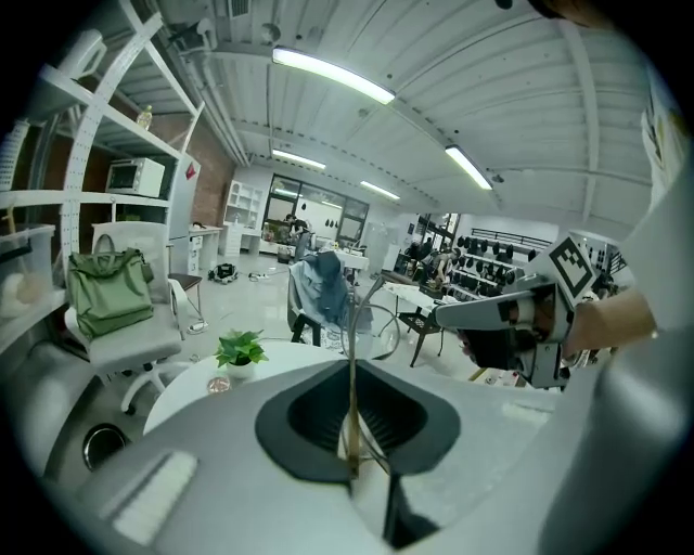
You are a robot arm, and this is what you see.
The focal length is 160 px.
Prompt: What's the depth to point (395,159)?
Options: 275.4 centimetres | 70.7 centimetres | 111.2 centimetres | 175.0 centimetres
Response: 275.4 centimetres

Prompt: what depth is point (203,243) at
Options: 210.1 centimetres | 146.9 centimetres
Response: 210.1 centimetres

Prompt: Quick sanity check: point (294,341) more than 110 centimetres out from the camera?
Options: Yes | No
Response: No

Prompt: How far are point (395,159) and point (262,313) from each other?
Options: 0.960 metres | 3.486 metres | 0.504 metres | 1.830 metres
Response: 3.486 metres

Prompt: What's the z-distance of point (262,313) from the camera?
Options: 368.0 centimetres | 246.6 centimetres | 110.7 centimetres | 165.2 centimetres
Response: 165.2 centimetres

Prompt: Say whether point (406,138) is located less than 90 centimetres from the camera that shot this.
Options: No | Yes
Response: No

